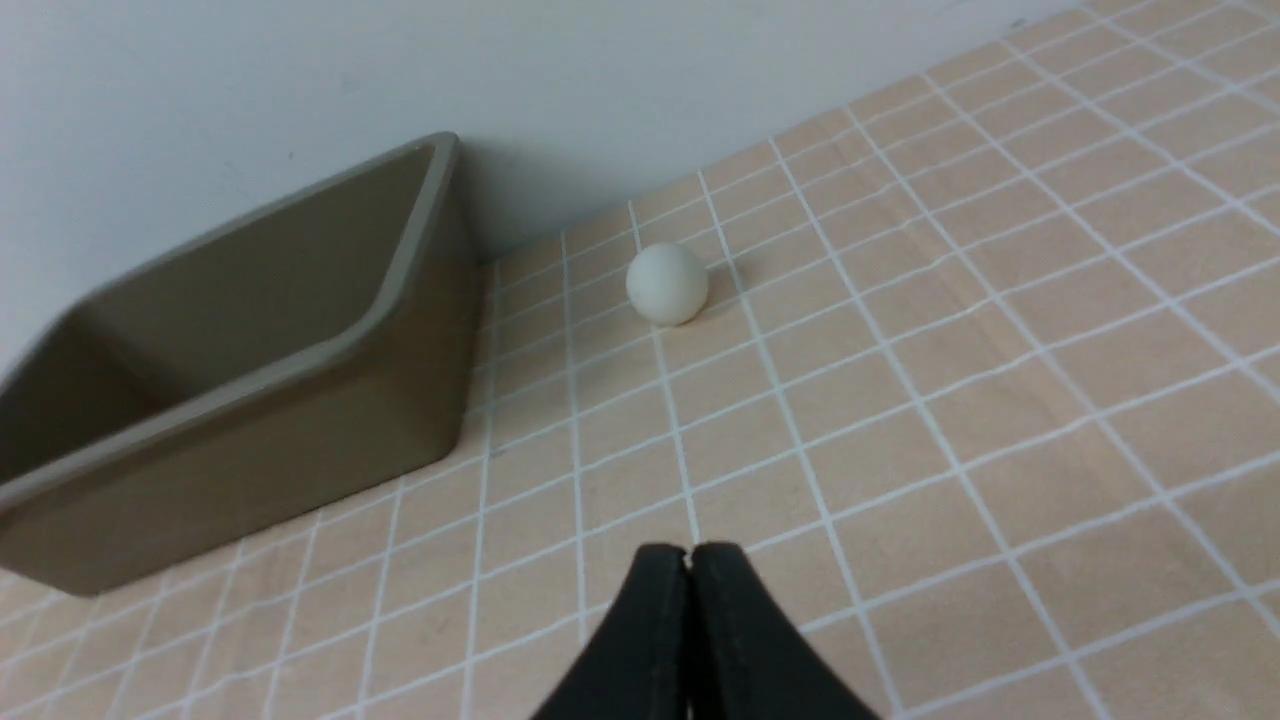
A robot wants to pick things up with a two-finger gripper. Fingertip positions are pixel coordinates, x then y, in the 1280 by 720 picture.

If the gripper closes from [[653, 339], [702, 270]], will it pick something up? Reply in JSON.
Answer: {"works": true}

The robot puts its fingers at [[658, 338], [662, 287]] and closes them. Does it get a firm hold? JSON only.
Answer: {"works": true}

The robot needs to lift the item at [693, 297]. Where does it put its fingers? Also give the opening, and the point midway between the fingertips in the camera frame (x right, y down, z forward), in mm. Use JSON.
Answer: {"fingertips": [[605, 344], [757, 272]], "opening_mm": 82, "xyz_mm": [11, -33, 442]}

